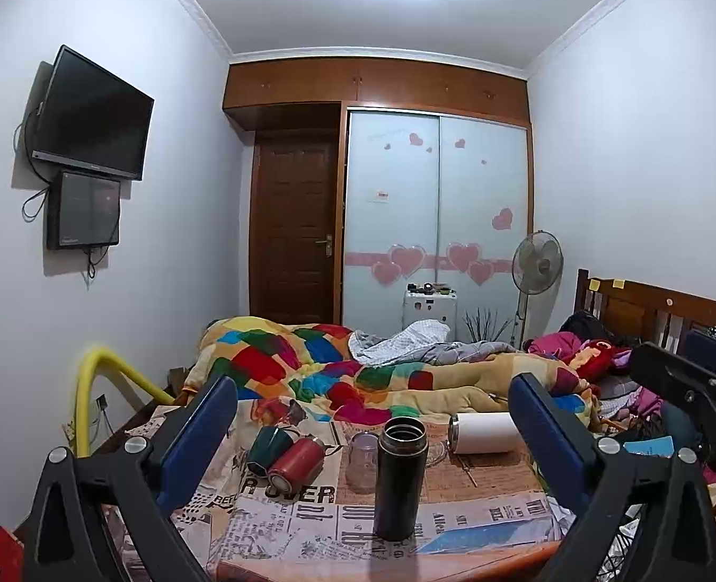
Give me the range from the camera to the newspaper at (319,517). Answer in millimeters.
approximately 419 mm
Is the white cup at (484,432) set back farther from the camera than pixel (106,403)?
no
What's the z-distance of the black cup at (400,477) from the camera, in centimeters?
approximately 34.2 cm
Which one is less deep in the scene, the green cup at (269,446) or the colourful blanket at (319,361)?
the green cup
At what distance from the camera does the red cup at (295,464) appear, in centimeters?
approximately 48.5 cm
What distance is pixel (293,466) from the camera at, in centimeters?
approximately 47.9 cm
